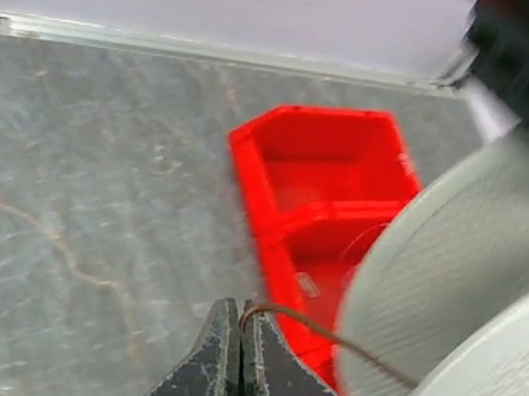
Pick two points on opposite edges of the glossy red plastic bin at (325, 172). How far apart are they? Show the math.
Physical size: about 18.2 cm
Opposite edges: (253, 232), (420, 184)
Apparent size = sqrt((420 - 253)^2 + (232 - 184)^2) = 174 px
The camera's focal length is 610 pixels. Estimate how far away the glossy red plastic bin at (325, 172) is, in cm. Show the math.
Depth = focal length * physical size / apparent size = 610 * 18.2 / 174 = 63.8 cm
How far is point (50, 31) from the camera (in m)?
0.647
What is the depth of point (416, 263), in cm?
19.6
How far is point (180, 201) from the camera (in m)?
0.601
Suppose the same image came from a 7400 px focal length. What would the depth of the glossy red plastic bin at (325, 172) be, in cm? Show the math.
Depth = focal length * physical size / apparent size = 7400 * 18.2 / 174 = 774.0 cm
